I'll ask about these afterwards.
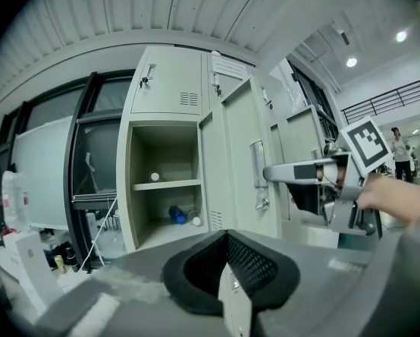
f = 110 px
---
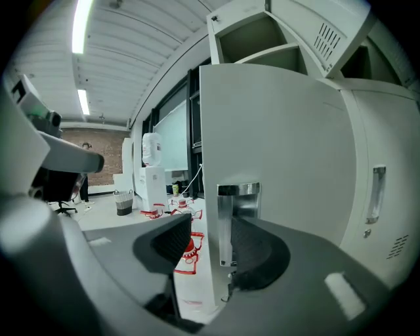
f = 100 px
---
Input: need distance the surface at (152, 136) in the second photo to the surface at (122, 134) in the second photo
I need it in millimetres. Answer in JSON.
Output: {"estimate_mm": 3629}
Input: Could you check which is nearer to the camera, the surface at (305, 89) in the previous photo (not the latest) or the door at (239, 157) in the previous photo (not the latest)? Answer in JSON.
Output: {"estimate": "door at (239, 157) in the previous photo (not the latest)"}
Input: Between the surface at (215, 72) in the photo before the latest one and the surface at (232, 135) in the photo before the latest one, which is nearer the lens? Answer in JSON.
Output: {"estimate": "surface at (232, 135) in the photo before the latest one"}
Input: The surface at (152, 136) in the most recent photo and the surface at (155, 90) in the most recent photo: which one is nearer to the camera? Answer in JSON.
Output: {"estimate": "surface at (152, 136) in the most recent photo"}
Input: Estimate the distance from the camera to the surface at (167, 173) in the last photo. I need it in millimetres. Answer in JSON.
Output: {"estimate_mm": 2055}
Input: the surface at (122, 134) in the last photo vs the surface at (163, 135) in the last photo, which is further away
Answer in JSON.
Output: {"estimate": "surface at (122, 134) in the last photo"}
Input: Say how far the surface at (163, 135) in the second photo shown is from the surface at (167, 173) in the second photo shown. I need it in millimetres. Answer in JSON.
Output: {"estimate_mm": 880}
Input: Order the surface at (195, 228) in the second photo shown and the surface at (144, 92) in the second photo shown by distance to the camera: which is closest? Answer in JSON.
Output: {"estimate": "surface at (195, 228) in the second photo shown"}
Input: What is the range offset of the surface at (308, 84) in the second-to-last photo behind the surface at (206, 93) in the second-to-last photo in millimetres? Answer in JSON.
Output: {"estimate_mm": 2175}
